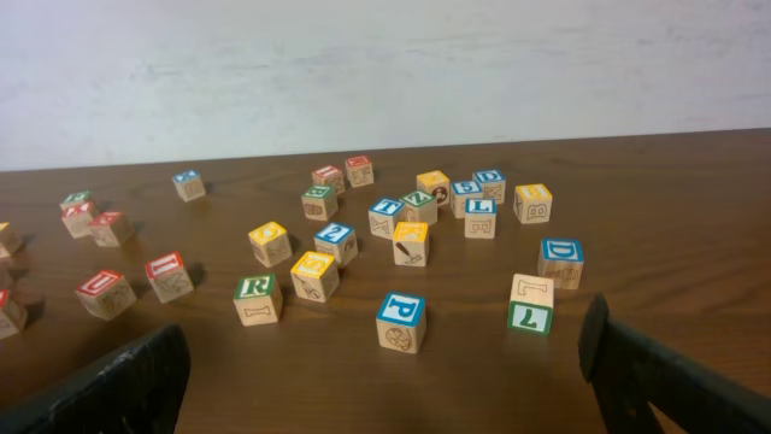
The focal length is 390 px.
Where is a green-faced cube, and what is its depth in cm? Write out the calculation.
Pixel: (258, 300)
Opposite edges: (255, 276), (261, 323)
Apparent size = sqrt((261 - 255)**2 + (323 - 276)**2) = 47 px
Actual size ~ 3.9 cm
Depth = focal length * actual size / apparent size = 390 * 3.9 / 47 = 32.4 cm
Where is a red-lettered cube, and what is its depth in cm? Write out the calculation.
Pixel: (166, 275)
Opposite edges: (160, 258), (177, 297)
Apparent size = sqrt((177 - 160)**2 + (297 - 258)**2) = 43 px
Actual size ~ 3.9 cm
Depth = focal length * actual size / apparent size = 390 * 3.9 / 43 = 35.4 cm
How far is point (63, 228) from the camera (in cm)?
50.0
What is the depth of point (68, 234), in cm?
48.6
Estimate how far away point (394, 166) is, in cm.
56.3
